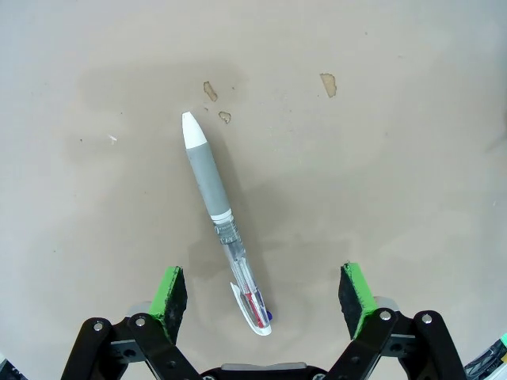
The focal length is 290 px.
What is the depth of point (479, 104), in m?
0.142
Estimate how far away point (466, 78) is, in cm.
13.6
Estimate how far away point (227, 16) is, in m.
0.116
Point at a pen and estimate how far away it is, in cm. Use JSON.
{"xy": [247, 293], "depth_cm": 15.8}
